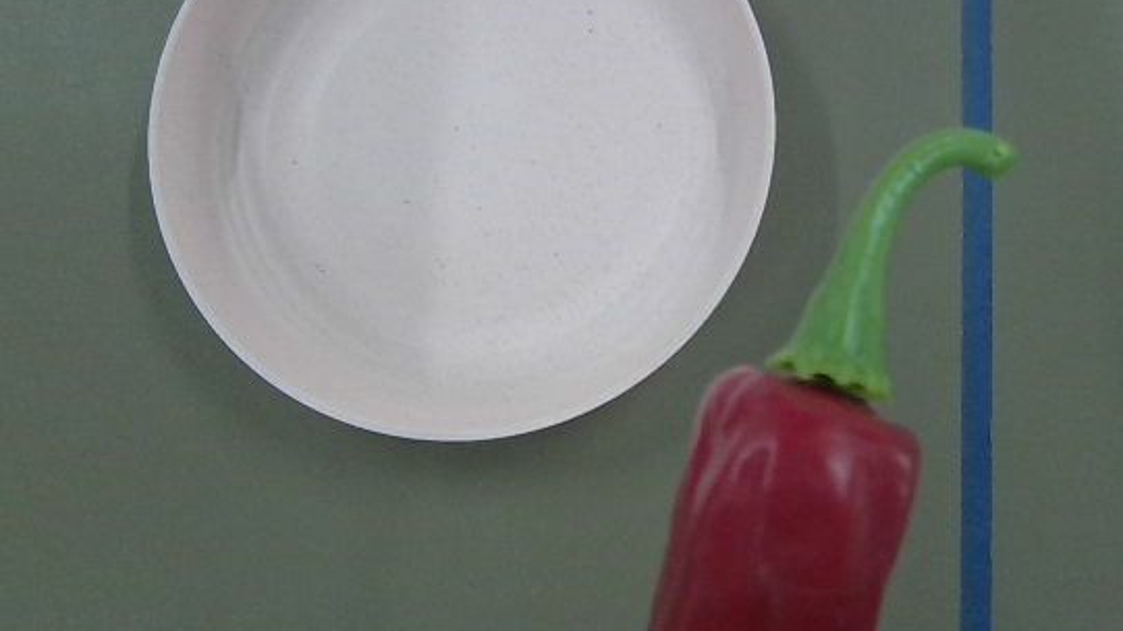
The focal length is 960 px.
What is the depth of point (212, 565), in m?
0.316
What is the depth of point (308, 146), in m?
0.330
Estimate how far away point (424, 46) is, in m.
0.335
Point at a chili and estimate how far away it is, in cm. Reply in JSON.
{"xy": [777, 588], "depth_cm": 11.9}
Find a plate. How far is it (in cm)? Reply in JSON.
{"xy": [459, 131], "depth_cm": 33.1}
